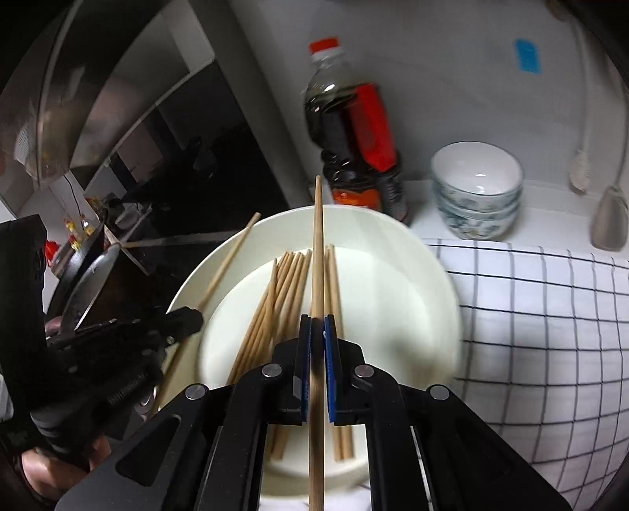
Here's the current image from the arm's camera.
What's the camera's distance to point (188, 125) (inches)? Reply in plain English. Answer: Point (188, 125) sits 10.8 in from the camera.
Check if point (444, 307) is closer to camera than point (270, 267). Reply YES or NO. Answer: YES
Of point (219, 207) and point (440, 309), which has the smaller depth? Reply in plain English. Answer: Between point (219, 207) and point (440, 309), the lens is nearest to point (440, 309).
